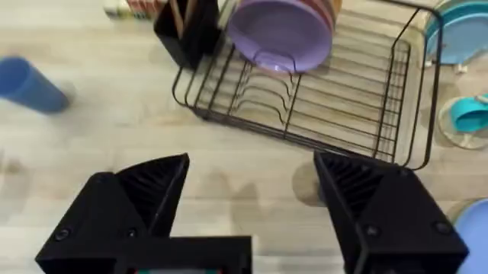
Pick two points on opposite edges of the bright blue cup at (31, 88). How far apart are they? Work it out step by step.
Actual span ≈ 6.2 cm
Edge pixels: (25, 105), (38, 71)
Apparent span = √((38 - 25)² + (105 - 71)²) = 36 px
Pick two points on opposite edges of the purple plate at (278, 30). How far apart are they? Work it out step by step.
Actual span ≈ 17.4 cm
Edge pixels: (229, 35), (331, 35)
Apparent span = 331 - 229 = 102 px
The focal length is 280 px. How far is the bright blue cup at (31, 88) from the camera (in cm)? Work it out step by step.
Depth = focal length · actual span / apparent span = 280 · 6.2 / 36 = 48.2 cm
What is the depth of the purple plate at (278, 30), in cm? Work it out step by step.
Depth = focal length · actual span / apparent span = 280 · 17.4 / 102 = 47.8 cm
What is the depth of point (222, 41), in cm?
57.6
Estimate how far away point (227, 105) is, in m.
0.530
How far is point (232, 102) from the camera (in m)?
0.529
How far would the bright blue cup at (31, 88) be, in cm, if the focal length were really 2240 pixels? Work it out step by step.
Depth = focal length · actual span / apparent span = 2240 · 6.2 / 36 = 385.8 cm
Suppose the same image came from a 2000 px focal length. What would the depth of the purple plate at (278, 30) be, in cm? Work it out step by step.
Depth = focal length · actual span / apparent span = 2000 · 17.4 / 102 = 341.2 cm
